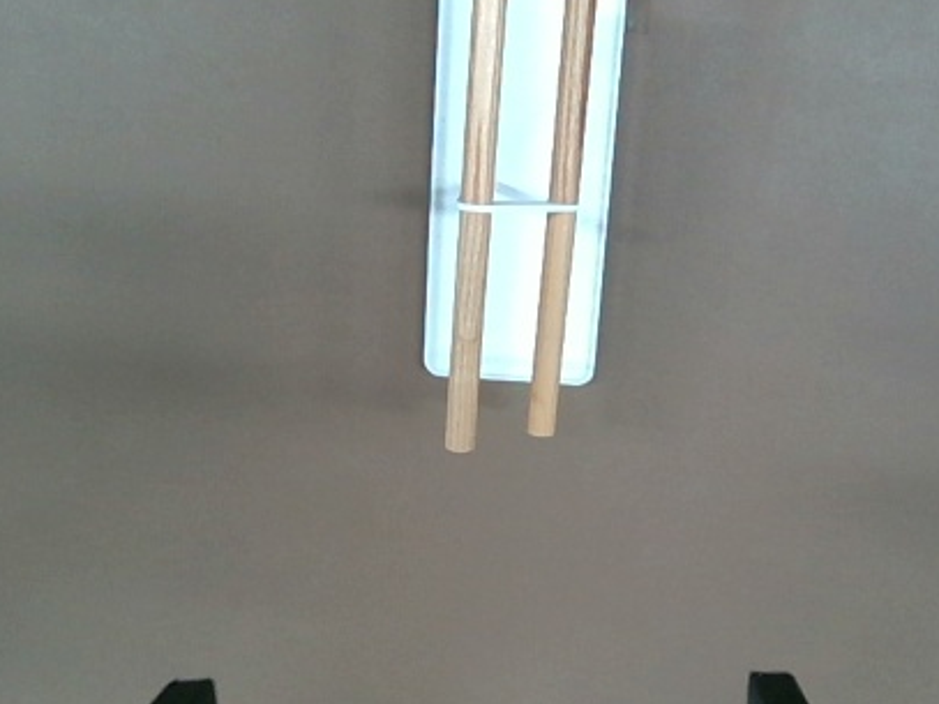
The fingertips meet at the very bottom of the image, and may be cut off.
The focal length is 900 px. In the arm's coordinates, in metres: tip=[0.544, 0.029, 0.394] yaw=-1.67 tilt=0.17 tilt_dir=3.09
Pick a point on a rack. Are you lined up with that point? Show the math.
Rack: pixel (527, 171)
Where the gripper would land: (520, 303)
Offset right in the picture ≈ 0.006 m
Offset up in the picture ≈ 0.072 m
Picture right, in the arm's axes = (cos(yaw), sin(yaw)) = (cos(-1.67), sin(-1.67)) = (-0.099, -0.995)
Picture up, in the arm's axes = (-sin(yaw), cos(yaw)) = (0.995, -0.099)
Move = offset right × picture right + offset up × picture up = 0.006 × (-0.099, -0.995) + 0.072 × (0.995, -0.099) = (0.071, -0.013) m
Goal = tip + move = (0.544, 0.029) + (0.071, -0.013) = (0.615, 0.016) m
Length of the move = √(0.071² + (-0.013)²) = 0.072 m
Lined up (within 0.02 m)? 0.072 ≥ 0.02, so no
